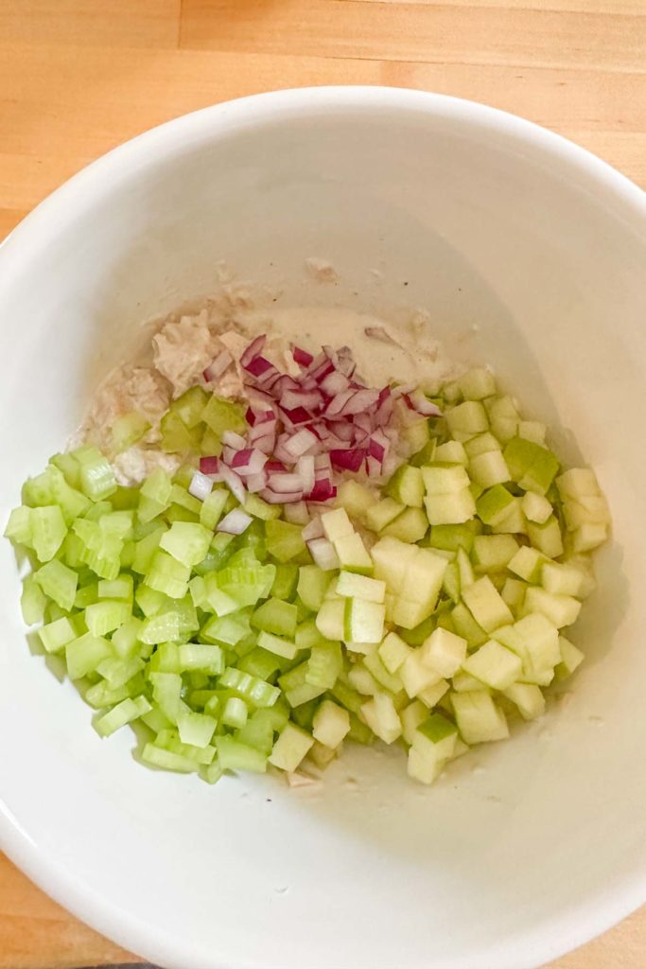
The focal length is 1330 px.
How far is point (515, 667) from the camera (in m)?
0.306
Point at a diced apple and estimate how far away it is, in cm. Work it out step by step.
Position in the image: (479, 717)
Edges: (453, 693), (503, 739)
Size in pixels = sqrt((503 - 453)^2 + (739 - 693)^2) = 68 px
Physical size: about 1.6 cm
Distance = focal length * physical size / size in pixels = 1330 * 1.6 / 68 = 31.3 cm
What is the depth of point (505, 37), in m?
0.326
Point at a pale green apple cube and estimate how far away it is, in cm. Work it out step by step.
Position in the image: (552, 606)
Edges: (525, 596), (577, 615)
Size in pixels = sqrt((577 - 525)^2 + (615 - 596)^2) = 55 px
Physical size: about 1.3 cm
Distance = focal length * physical size / size in pixels = 1330 * 1.3 / 55 = 31.4 cm
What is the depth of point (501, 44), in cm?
32.6
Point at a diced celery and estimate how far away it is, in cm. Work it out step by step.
Position in the image: (249, 687)
Edges: (222, 675), (276, 699)
Size in pixels = sqrt((276 - 222)^2 + (699 - 675)^2) = 59 px
Physical size: about 1.4 cm
Distance = focal length * physical size / size in pixels = 1330 * 1.4 / 59 = 31.6 cm
